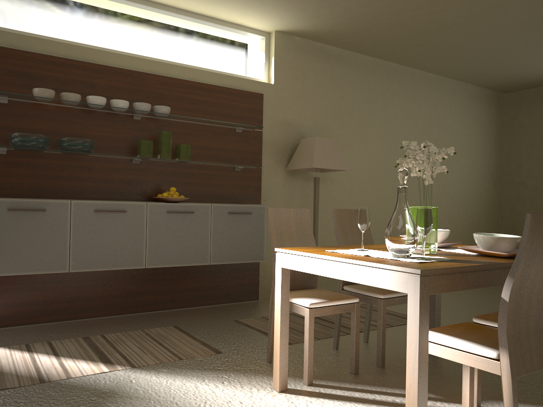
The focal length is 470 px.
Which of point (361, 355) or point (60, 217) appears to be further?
point (60, 217)

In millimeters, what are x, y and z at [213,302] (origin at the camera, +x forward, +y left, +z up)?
(4804, 588, -1016)

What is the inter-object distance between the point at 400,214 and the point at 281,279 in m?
0.77

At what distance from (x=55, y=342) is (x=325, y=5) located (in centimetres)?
379

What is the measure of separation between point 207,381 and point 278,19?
12.2 ft

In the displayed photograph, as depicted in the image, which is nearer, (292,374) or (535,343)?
(535,343)

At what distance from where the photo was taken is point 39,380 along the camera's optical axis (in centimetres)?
268

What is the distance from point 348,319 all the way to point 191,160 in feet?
7.05

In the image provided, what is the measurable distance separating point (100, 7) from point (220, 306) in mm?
3069

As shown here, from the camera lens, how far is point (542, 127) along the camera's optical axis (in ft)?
24.0

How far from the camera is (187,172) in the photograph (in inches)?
183

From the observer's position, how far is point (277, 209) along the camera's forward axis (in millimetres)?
3152

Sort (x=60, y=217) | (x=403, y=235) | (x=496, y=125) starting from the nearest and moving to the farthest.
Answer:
(x=403, y=235), (x=60, y=217), (x=496, y=125)

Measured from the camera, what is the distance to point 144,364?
2.98 metres

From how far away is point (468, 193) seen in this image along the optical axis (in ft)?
23.8

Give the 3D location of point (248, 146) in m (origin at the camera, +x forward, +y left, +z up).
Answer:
(5.03, 0.24, 0.61)

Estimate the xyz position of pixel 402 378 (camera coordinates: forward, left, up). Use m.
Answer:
(2.85, -0.79, -1.06)

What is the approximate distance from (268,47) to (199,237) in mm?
2388

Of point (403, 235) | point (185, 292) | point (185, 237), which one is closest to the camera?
point (403, 235)

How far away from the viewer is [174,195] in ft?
13.9

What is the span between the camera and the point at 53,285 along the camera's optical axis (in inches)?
156

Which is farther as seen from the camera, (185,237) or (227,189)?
(227,189)

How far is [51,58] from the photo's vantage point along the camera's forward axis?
3953 millimetres
